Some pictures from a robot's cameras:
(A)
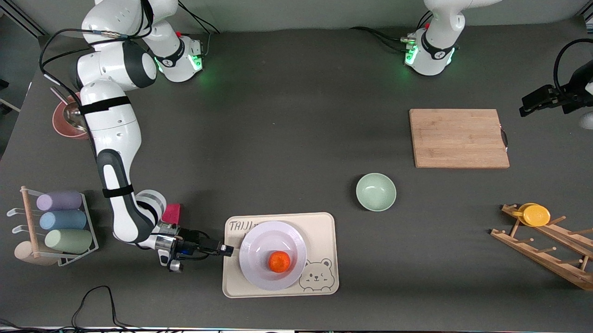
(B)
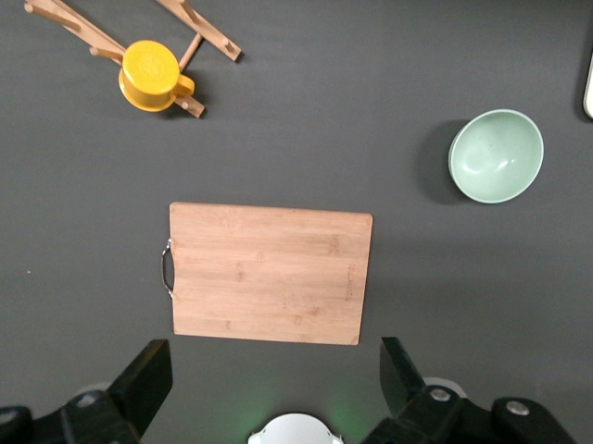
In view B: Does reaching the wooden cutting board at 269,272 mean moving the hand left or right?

left

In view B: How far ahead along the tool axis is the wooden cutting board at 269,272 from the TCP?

about 0.444 metres

